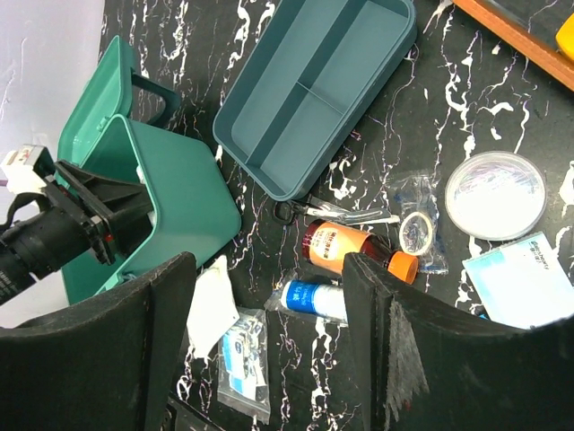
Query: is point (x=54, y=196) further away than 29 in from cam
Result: no
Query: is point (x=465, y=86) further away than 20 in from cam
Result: no
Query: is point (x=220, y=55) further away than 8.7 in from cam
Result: yes
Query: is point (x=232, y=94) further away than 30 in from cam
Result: no
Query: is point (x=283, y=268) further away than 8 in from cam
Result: yes
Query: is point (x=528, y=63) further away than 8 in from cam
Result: yes
